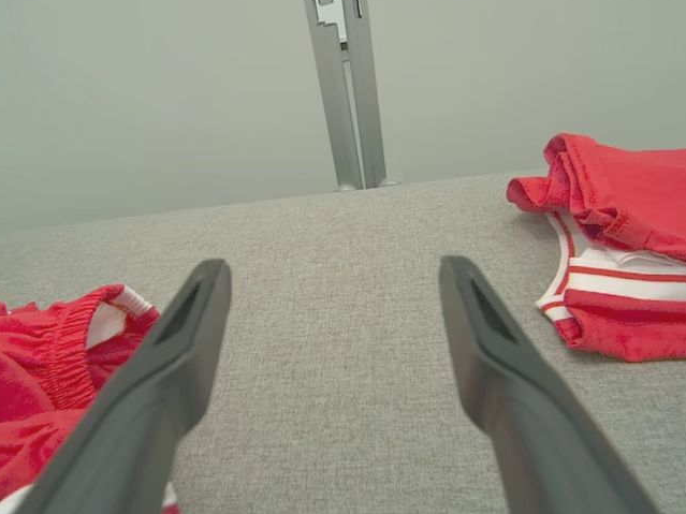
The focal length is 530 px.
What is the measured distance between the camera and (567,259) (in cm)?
32.5

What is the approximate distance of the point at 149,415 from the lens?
2.99 inches

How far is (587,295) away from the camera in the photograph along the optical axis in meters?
0.27

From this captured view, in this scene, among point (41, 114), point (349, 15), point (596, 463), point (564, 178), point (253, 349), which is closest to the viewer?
point (596, 463)

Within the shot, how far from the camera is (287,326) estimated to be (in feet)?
1.03

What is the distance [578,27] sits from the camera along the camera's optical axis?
2.155ft

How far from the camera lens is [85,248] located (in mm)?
454

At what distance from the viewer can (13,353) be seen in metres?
0.23

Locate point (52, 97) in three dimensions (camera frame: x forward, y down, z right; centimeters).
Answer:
(73.5, -23.1, -41.9)

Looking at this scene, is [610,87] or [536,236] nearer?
[536,236]

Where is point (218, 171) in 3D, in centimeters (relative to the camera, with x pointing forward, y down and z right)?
(78.6, -12.9, -18.5)

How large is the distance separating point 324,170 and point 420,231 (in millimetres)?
415

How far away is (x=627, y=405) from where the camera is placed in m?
0.24

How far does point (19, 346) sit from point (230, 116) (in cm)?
55.7

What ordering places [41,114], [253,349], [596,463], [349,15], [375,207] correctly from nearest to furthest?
1. [596,463]
2. [253,349]
3. [375,207]
4. [349,15]
5. [41,114]

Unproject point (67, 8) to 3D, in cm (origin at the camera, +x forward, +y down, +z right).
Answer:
(67.0, -33.2, -36.6)

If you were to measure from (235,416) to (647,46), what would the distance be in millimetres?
683

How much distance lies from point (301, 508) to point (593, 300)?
0.17 metres

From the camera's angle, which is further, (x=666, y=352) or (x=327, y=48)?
(x=327, y=48)

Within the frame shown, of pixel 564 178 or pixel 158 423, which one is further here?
pixel 564 178

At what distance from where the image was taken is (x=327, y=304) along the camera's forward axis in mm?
326

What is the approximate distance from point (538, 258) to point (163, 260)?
0.27 m

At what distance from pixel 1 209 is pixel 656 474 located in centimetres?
93.6
